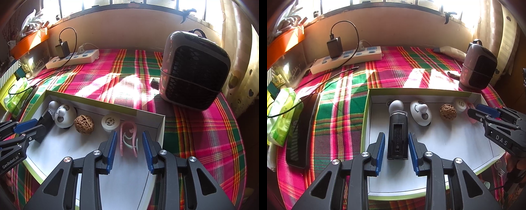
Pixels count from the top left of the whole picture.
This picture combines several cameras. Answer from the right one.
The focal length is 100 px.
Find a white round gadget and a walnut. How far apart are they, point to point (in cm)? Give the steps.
White round gadget: at (420, 113), depth ≈ 14.2 cm
Walnut: at (448, 111), depth ≈ 14.4 cm
Gap in the image plane ≈ 4.7 cm
Depth gap = 14.4 − 14.2 = 0.2 cm
Straight-line distance = √(gap in the image plane² + depth gap²) = √(4.7² + 0.2²) = 4.7 cm
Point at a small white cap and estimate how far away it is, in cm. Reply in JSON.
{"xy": [460, 105], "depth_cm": 16.1}
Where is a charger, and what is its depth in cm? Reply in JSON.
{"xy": [335, 47], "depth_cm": 22.0}
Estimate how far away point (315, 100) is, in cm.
15.5
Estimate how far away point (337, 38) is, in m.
0.20
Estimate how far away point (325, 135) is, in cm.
13.0
